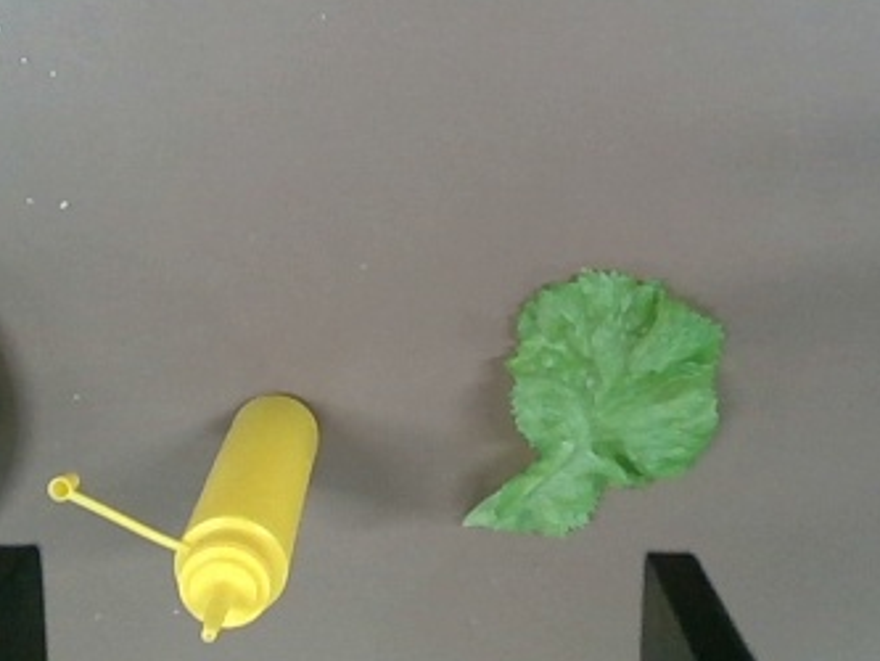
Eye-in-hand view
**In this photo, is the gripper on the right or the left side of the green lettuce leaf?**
left

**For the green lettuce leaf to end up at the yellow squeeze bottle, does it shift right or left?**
left

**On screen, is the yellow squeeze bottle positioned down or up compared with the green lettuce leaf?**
down

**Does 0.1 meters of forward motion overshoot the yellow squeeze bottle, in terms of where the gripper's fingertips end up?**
no

